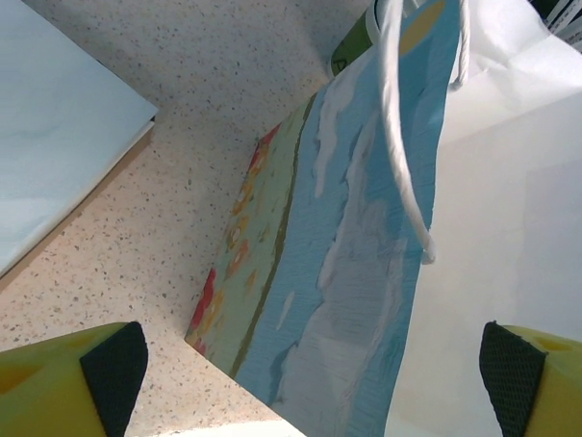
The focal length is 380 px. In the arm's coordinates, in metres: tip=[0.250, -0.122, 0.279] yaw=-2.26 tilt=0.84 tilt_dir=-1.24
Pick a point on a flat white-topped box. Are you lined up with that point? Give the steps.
Flat white-topped box: at (58, 167)
Going straight down, the gripper lands at: (160, 302)
Error right in the picture ≈ -0.082 m
Error up in the picture ≈ 0.093 m
Picture right, in the arm's axes = (cos(yaw), sin(yaw)) = (cos(-2.26), sin(-2.26)) = (-0.636, -0.772)
Picture up, in the arm's axes = (-sin(yaw), cos(yaw)) = (0.772, -0.636)
Move = error right × picture right + error up × picture up = -0.082 × (-0.636, -0.772) + 0.093 × (0.772, -0.636) = (0.124, 0.004) m
Target = tip + move = (0.250, -0.122) + (0.124, 0.004) = (0.374, -0.118) m
Distance to move = √(0.124² + 0.004²) = 0.124 m
Lined up (within 0.02 m)? 0.124 ≥ 0.02, so no
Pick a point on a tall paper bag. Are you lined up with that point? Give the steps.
Tall paper bag: at (356, 264)
Going straight down, the gripper lands at: (160, 302)
Error right in the picture ≈ 0.041 m
Error up in the picture ≈ 0.023 m
Picture right, in the arm's axes = (cos(yaw), sin(yaw)) = (cos(-2.26), sin(-2.26)) = (-0.636, -0.772)
Picture up, in the arm's axes = (-sin(yaw), cos(yaw)) = (0.772, -0.636)
Move = error right × picture right + error up × picture up = 0.041 × (-0.636, -0.772) + 0.023 × (0.772, -0.636) = (-0.008, -0.046) m
Target = tip + move = (0.250, -0.122) + (-0.008, -0.046) = (0.242, -0.168) m
Distance to move = √((-0.008)² + (-0.046)²) = 0.047 m
Lined up (within 0.02 m)? 0.047 ≥ 0.02, so no
